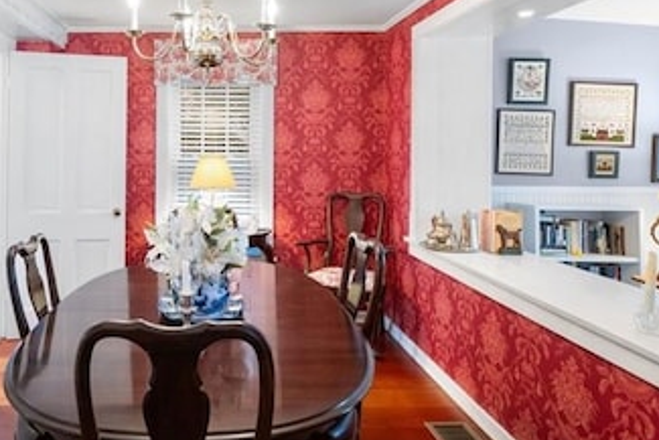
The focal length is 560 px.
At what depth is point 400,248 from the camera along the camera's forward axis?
14.6ft

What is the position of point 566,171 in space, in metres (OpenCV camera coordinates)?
(1.82, -0.43, 4.99)

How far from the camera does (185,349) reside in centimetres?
118

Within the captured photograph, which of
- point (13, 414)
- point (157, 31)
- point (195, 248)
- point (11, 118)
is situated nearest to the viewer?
point (195, 248)

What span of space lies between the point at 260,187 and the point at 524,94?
222 cm

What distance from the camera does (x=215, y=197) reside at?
4541mm

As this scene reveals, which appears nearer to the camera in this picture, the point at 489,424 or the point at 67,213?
the point at 489,424

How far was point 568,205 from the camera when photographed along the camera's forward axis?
4.92 m

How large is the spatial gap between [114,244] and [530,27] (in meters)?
3.69

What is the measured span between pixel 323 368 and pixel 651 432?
1075 millimetres

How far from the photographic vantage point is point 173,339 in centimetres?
117

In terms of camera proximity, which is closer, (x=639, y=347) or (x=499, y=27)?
(x=639, y=347)

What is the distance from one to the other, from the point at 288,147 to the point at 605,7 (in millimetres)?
2507

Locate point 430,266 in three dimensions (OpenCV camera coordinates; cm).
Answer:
(61, 28, 391)

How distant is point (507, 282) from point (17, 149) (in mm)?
3213

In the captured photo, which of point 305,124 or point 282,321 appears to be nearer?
point 282,321

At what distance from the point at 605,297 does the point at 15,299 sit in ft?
7.99

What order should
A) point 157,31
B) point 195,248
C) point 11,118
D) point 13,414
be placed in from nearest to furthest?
point 195,248
point 13,414
point 11,118
point 157,31

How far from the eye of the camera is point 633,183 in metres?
5.15

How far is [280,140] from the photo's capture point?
456 cm

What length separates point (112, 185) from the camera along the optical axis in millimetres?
3970

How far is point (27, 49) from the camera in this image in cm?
401

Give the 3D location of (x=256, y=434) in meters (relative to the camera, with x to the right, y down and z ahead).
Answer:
(-0.17, 0.46, 1.29)
